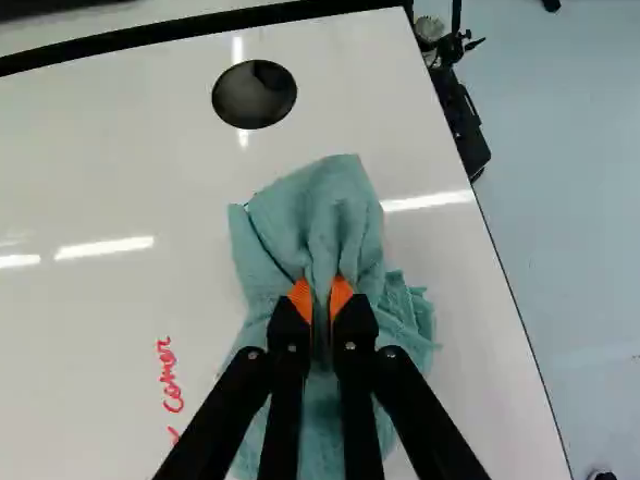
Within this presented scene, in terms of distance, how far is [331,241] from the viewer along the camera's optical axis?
15.7cm

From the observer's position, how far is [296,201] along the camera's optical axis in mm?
171

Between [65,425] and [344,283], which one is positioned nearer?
[344,283]

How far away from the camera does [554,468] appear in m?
0.179

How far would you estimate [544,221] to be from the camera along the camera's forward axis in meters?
1.036

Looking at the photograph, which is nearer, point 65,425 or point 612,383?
point 65,425

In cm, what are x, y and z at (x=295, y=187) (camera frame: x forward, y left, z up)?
(17.3, 1.6, 3.5)

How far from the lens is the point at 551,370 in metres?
0.886

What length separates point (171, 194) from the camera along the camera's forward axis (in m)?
0.244

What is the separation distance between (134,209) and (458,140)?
1048 mm

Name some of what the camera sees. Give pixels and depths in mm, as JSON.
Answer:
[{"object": "green towel", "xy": [337, 206], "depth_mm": 163}, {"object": "tabletop", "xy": [58, 341], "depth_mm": 206}]

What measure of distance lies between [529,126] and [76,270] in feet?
5.177

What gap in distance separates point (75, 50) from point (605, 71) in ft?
6.756

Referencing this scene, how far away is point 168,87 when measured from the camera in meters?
0.280

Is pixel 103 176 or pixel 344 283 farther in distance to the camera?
pixel 103 176

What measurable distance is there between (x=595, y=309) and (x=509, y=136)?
2.515ft

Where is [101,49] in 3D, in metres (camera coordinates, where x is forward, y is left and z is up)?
(0.305, 0.262, 0.229)

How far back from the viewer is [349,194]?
16.4cm
